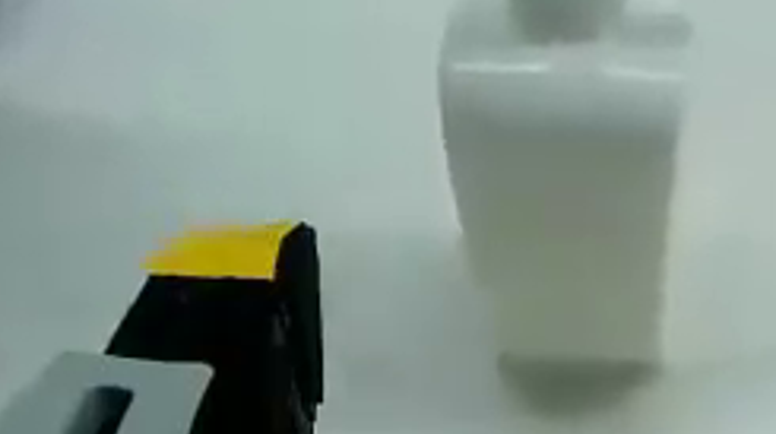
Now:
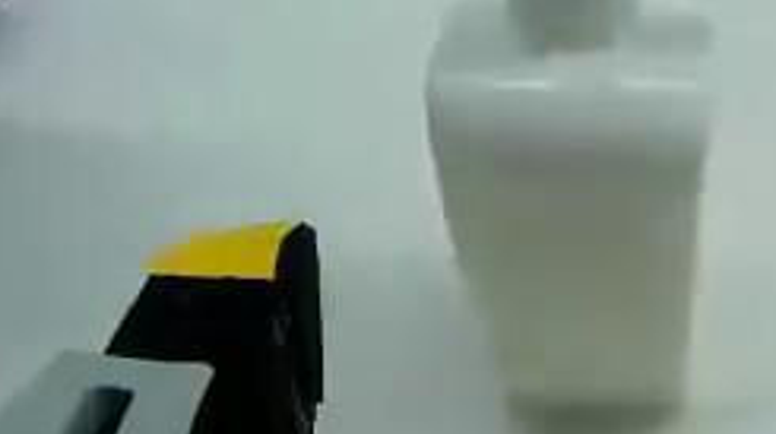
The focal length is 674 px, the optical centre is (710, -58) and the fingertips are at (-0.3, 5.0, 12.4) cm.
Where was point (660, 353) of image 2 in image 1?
[642, 321]
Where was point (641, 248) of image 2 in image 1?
[625, 226]
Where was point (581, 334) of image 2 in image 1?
[571, 299]
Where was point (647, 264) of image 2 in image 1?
[630, 241]
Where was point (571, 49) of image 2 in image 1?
[564, 40]
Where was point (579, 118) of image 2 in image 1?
[571, 102]
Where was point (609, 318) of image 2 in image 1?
[596, 290]
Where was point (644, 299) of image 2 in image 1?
[628, 273]
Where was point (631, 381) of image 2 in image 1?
[616, 348]
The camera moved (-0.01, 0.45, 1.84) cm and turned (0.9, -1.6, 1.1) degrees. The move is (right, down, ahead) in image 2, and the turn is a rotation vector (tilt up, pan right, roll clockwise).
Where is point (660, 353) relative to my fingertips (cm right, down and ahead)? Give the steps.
Match in image 1: (642, 321)
Lens distortion: too large to triangulate
Depth by eye ≈ 15.0 cm
Right of the camera ≈ -1.3 cm
Down from the camera ≈ 10.6 cm
Offset = (right, down, depth) - fingertips = (-1.3, 10.6, 15.0) - (-0.3, 5.0, 12.4) = (-1.0, 5.6, 2.6) cm
Between the fingers? no
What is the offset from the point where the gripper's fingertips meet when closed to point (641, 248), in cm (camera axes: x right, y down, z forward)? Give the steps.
Match in image 1: (625, 226)
Lens distortion: too large to triangulate
Depth by eye ≈ 13.1 cm
Right of the camera ≈ -1.5 cm
Down from the camera ≈ 6.4 cm
Offset = (right, down, depth) - fingertips = (-1.5, 6.4, 13.1) - (-0.3, 5.0, 12.4) = (-1.2, 1.4, 0.7) cm
Between the fingers? maybe
